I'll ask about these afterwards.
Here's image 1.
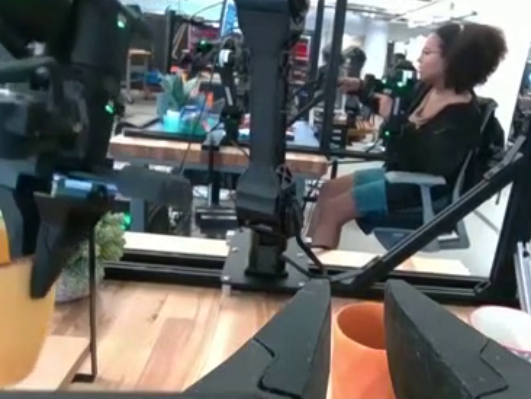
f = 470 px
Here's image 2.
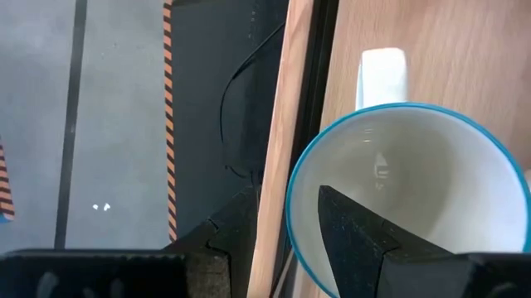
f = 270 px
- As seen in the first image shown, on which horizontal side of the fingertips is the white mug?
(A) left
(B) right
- (B)
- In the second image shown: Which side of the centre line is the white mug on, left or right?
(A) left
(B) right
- (B)
